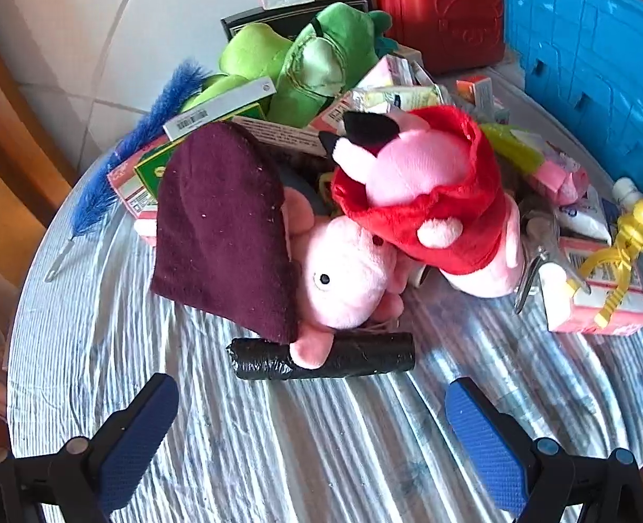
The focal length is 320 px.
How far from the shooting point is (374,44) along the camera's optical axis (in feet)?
1.195

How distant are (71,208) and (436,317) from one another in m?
0.669

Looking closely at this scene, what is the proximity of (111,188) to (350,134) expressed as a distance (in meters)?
0.390

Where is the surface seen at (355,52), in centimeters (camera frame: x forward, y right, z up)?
(33.3, 4.3, 25.5)

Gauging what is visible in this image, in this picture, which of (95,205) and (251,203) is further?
(95,205)

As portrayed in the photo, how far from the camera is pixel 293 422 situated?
244mm

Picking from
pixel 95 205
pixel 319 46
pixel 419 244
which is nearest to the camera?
pixel 419 244

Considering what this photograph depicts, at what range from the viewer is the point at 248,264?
240 millimetres

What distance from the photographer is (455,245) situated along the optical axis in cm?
18.0

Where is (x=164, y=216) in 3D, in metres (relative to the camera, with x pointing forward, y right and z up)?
(0.316, -0.167, 0.050)

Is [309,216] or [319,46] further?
[319,46]

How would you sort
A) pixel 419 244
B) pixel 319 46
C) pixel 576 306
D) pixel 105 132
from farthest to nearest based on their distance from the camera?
1. pixel 105 132
2. pixel 319 46
3. pixel 576 306
4. pixel 419 244

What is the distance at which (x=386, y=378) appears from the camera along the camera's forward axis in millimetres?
254

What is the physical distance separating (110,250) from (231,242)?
27.7 centimetres

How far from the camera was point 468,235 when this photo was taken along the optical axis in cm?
17.6

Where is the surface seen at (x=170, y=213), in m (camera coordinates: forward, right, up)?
(0.309, -0.157, 0.052)

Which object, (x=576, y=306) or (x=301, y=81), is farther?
(x=301, y=81)

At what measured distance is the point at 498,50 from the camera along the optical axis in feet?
1.726

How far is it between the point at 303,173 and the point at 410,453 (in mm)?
248

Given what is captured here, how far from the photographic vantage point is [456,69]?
1.750 ft

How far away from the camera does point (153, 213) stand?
345 mm

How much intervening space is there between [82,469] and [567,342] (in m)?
0.349

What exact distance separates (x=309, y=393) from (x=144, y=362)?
18.2cm
